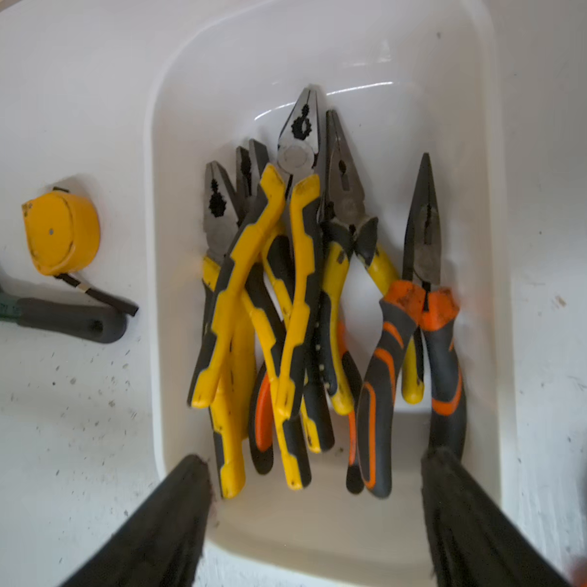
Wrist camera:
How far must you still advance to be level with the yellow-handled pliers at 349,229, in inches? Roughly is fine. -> 4 inches from the fingertips.
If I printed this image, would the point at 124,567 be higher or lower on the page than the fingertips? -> In the image, the point at 124,567 appears lower than the fingertips.
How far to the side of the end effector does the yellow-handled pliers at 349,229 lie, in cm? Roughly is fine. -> Estimate: 2 centimetres to the right.
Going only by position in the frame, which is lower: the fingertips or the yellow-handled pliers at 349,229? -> In the frame, the fingertips appear lower than the yellow-handled pliers at 349,229.
